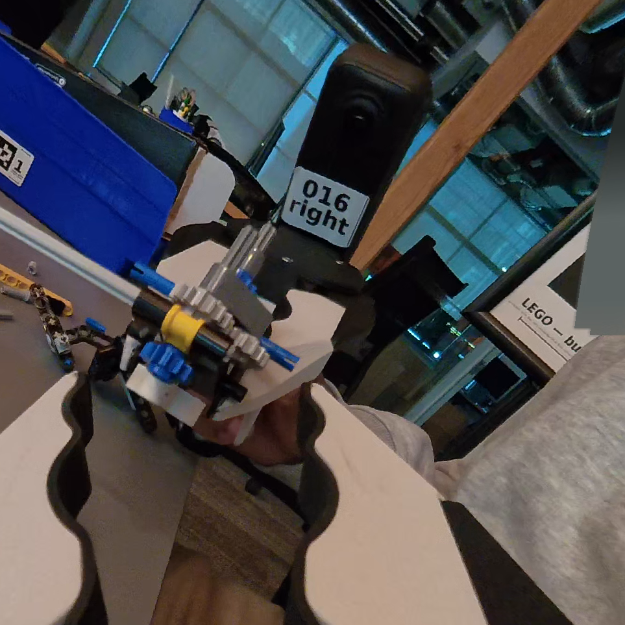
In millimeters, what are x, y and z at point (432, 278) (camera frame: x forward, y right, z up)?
(1880, 359, 83)

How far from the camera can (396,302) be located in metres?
1.874

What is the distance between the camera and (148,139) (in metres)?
0.509

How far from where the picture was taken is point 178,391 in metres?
0.138

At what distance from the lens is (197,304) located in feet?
0.396

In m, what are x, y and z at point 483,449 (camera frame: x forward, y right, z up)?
(0.339, 0.101, -0.088)

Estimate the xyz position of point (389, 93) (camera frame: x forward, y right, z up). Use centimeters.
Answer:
(25.0, 2.6, 8.5)

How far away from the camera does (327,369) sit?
1991 mm

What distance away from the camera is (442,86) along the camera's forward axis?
4997 mm

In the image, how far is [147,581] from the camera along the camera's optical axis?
0.595ft

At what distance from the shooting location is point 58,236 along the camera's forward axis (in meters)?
0.471

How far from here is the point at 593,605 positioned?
20.9cm
